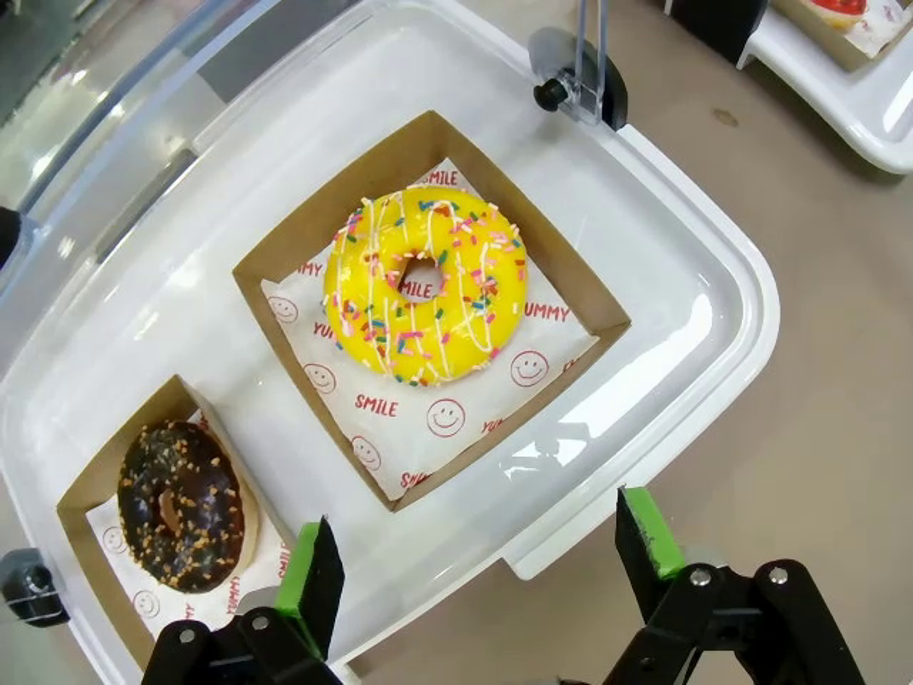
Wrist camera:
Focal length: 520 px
distance from camera to the yellow donut located at x=425, y=343, in cm? Answer in JSON. -> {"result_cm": 21.6}
Give the 3D distance separating the chocolate donut located at x=186, y=514 and the yellow donut located at x=425, y=343. [cm] Answer in JSON. -> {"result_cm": 14.2}
Check whether the width of the yellow donut located at x=425, y=343 is under 6.4 centimetres. Answer in JSON. -> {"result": false}
What's the distance to the chocolate donut located at x=186, y=514 from the camera position, in cm? Answer in JSON. -> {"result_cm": 21.6}
Could you tell me whether the cardboard box located at x=425, y=141 would fit into a gap 10 centimetres wide? Answer in JSON. -> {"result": false}
